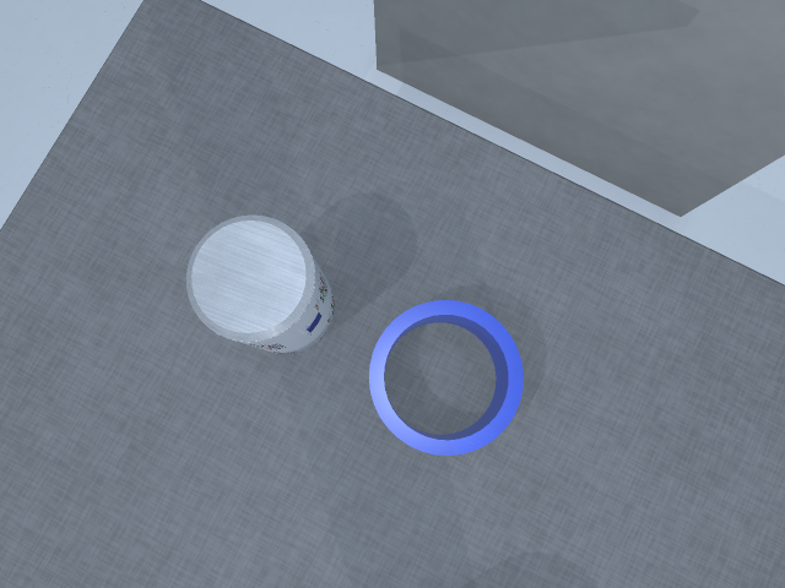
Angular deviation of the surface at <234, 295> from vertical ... 90 deg
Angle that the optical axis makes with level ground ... 82 deg
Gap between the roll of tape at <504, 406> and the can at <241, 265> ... 36mm
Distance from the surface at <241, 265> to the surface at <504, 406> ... 178mm
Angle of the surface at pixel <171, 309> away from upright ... 90 deg
